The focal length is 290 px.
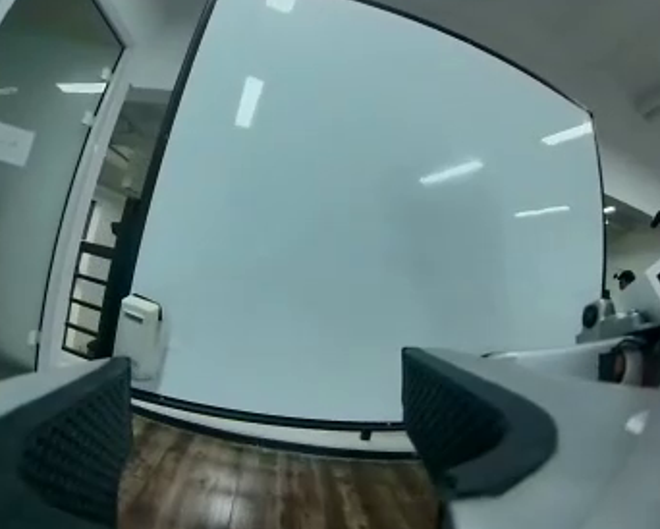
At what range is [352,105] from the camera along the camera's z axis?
50.2cm

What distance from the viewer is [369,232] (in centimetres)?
51.1

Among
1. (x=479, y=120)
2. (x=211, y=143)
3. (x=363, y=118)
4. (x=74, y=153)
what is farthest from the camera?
(x=74, y=153)

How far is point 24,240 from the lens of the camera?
101.4 cm

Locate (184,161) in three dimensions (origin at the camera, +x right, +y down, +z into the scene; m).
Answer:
(-0.235, -0.168, 0.414)

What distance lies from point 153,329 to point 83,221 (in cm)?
167.8

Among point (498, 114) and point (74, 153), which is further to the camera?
point (74, 153)

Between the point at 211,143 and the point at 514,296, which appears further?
the point at 514,296

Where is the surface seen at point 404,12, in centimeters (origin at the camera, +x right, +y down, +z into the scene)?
(20.9, -58.0, 54.8)

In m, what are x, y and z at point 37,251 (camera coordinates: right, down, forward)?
(-1.626, -0.010, 1.134)

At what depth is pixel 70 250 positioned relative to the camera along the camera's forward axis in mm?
1320

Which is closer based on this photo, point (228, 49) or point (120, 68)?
point (228, 49)

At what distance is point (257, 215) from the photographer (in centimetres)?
45.3

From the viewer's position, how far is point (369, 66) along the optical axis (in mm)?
514

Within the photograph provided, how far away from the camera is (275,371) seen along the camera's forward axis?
0.47 metres

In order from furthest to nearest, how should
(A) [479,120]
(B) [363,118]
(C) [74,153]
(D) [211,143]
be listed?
1. (C) [74,153]
2. (A) [479,120]
3. (B) [363,118]
4. (D) [211,143]

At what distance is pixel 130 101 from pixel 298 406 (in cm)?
227.4

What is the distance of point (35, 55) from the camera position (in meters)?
0.69

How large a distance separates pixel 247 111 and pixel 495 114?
1.857ft

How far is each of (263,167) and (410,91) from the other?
35.0 cm

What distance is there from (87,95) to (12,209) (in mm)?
827

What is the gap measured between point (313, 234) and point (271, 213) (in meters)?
0.08

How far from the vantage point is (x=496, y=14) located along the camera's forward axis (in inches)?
69.36
